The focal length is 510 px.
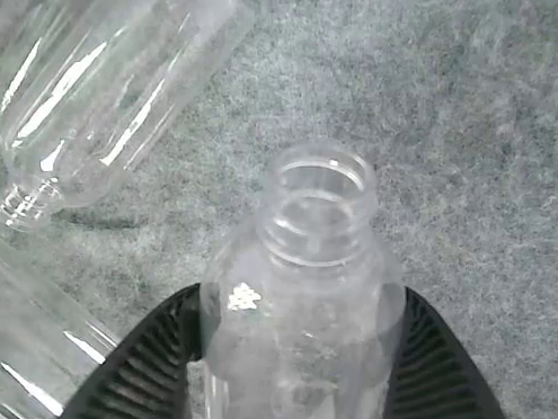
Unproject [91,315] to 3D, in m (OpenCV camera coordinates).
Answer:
(-0.075, 0.043, 0.211)

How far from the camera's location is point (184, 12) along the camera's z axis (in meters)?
0.196

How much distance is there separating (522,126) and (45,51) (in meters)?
0.184

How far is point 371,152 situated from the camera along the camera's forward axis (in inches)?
7.61

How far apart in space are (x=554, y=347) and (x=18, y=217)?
21.8cm

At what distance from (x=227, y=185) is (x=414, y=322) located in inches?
4.20

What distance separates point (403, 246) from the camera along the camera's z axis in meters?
0.196

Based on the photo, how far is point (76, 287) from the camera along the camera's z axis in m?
0.211

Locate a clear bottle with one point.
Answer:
(312, 248)

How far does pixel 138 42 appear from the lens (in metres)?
0.199

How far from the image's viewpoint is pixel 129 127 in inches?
7.96

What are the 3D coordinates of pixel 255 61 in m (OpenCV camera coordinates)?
(-0.009, -0.056, 0.195)

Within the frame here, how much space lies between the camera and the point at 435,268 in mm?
195

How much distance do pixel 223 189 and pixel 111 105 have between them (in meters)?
0.054

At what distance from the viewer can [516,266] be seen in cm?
19.2
